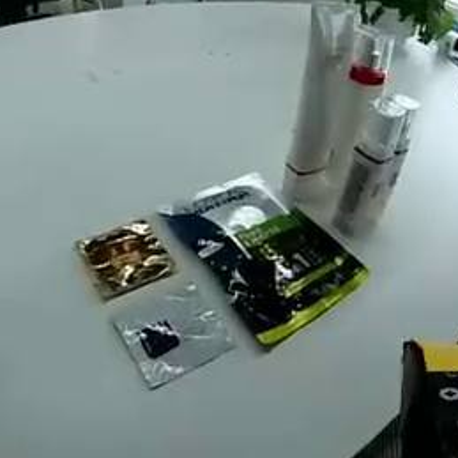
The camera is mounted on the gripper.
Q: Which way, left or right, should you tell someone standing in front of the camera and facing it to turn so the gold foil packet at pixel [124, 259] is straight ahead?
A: right
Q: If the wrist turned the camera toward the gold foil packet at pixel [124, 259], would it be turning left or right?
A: left
